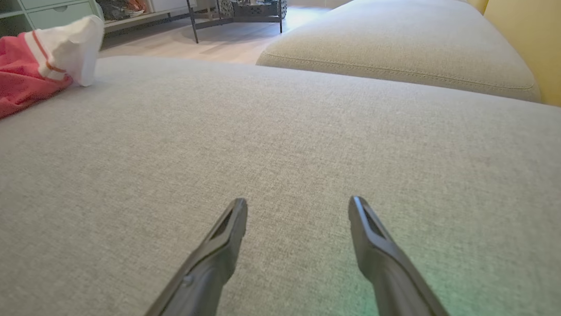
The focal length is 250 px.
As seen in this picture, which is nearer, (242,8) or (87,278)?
(87,278)

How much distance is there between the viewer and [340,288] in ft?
0.315

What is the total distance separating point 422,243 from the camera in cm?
10.8

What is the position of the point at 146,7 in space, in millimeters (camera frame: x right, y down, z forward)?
(-1137, -1273, 2304)

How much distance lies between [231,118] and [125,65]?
248mm

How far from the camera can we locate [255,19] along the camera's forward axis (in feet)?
8.111

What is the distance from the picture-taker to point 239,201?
0.105 m

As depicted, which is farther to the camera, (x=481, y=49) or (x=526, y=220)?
(x=481, y=49)

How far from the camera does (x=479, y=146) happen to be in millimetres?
164

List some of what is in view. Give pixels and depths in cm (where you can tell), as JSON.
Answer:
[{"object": "yellow backrest", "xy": [556, 38], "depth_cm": 44.2}, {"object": "garment", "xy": [9, 79]}]

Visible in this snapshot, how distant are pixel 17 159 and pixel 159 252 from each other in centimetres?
15.9

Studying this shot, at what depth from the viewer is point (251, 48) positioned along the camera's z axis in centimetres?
192.1

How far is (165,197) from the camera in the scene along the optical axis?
0.144 metres

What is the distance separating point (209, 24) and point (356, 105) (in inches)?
93.00

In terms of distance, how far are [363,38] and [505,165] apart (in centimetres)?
45.7

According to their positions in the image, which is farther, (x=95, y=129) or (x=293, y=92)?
(x=293, y=92)

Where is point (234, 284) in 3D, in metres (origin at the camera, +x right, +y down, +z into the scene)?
(-0.019, 0.052, 0.101)

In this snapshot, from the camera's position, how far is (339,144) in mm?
173
